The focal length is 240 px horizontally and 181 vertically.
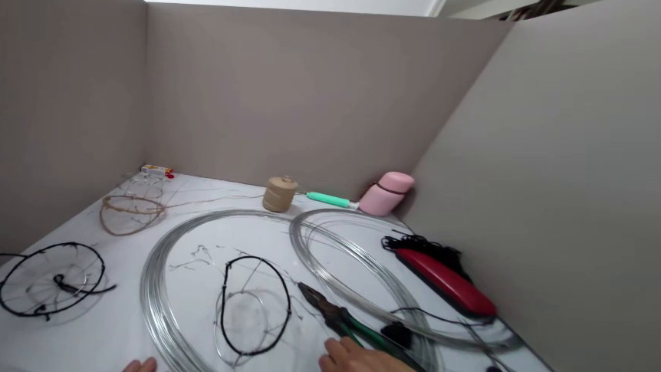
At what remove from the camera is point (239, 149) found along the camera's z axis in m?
1.118

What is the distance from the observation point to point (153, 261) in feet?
1.193

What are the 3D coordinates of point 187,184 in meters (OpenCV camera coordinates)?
(-0.406, 0.004, 0.661)

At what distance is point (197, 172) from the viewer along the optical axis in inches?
34.43

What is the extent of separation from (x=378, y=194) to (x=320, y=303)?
45.0 centimetres

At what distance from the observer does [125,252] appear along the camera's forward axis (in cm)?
35.3

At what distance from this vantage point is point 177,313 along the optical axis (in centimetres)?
31.7

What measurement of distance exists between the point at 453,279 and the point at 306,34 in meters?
1.677

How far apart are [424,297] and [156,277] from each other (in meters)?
0.464

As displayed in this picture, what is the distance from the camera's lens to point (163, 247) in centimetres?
40.1

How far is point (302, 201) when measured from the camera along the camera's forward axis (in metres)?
0.787

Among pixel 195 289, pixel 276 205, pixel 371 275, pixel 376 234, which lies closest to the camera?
pixel 195 289

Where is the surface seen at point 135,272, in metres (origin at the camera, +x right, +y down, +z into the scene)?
(-0.297, 0.198, 0.330)

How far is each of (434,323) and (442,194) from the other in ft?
1.172

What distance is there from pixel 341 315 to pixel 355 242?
0.815 ft

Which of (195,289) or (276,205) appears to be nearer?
(195,289)

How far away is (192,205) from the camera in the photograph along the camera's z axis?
22.15 inches

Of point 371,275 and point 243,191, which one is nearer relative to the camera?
point 371,275

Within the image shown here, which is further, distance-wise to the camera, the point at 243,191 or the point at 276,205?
the point at 243,191

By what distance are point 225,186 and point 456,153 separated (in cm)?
57.6

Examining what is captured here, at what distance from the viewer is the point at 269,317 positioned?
385mm

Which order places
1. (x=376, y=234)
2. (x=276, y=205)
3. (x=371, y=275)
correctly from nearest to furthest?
(x=371, y=275) → (x=276, y=205) → (x=376, y=234)

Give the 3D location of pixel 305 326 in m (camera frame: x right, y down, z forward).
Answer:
(-0.039, 0.266, 0.401)
